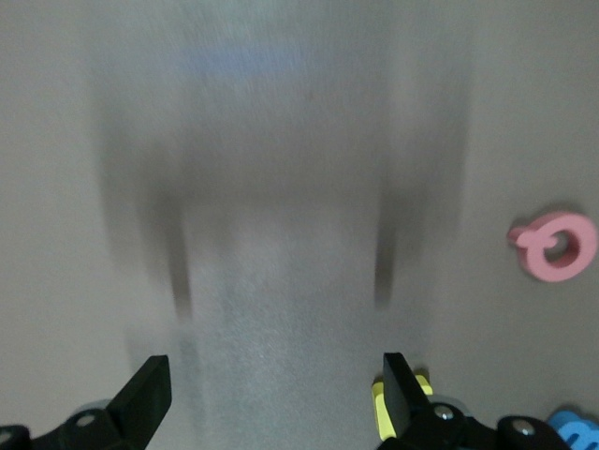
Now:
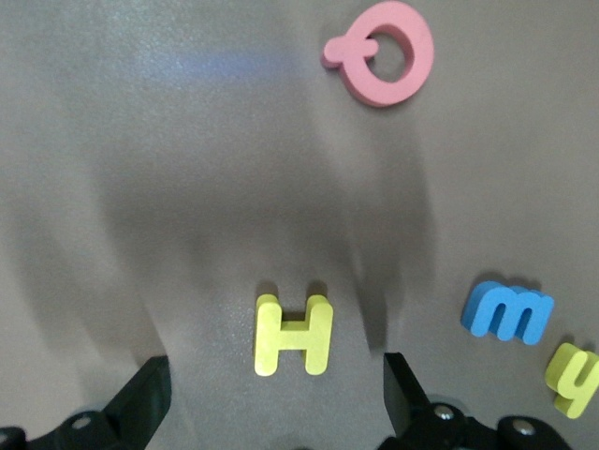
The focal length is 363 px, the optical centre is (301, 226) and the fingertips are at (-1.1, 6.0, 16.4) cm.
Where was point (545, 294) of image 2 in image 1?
out of view
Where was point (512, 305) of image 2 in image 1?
[584, 436]
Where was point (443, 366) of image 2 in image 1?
out of view
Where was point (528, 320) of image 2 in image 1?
out of view
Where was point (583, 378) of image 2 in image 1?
out of view
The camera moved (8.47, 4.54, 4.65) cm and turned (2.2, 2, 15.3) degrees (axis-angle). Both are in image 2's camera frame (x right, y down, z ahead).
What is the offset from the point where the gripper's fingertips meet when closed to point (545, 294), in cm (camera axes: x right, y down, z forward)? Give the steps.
Match in image 1: out of view, so can't triangulate
Depth ≈ 15.8 cm
Right of the camera = (x − centre x) × depth ÷ focal length = (545 − 301) × 15.8 ÷ 363 = 10.6 cm
Down from the camera = (y − centre y) × depth ÷ focal length = (294 − 226) × 15.8 ÷ 363 = 3.0 cm
From the fingertips = (right, down, depth) − fingertips = (10.6, 3.0, 15.8) − (-1.1, 6.0, 16.4) = (11.7, -3.0, -0.6) cm
Between the fingers? no
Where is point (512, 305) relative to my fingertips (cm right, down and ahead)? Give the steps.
Match in image 1: (584, 436)
Lens distortion: small
Without the rotation = (584, 436) rotated by (-2.2, -2, -15.3) degrees = (615, 368)
Disparity in x = 615 − 512 = 103 px
Pixels from centre = 615 − 301 = 314 px
Depth = (focal length × move right − pixels from centre × move ahead) ÷ disparity = (363 × 8.47 − 314 × 4.65) ÷ 103 = (3074.61 − 1460.1) ÷ 103 = 1614.51 ÷ 103 = 15.7 cm
Right of the camera = (x − centre x) × depth ÷ focal length = (512 − 301) × 15.7 ÷ 363 = 9.1 cm
Down from the camera = (y − centre y) × depth ÷ focal length = (305 − 226) × 15.7 ÷ 363 = 3.4 cm
From the fingertips = (right, down, depth) − fingertips = (9.1, 3.4, 15.7) − (-1.1, 6.0, 16.4) = (10.2, -2.6, -0.7) cm
Between the fingers? no
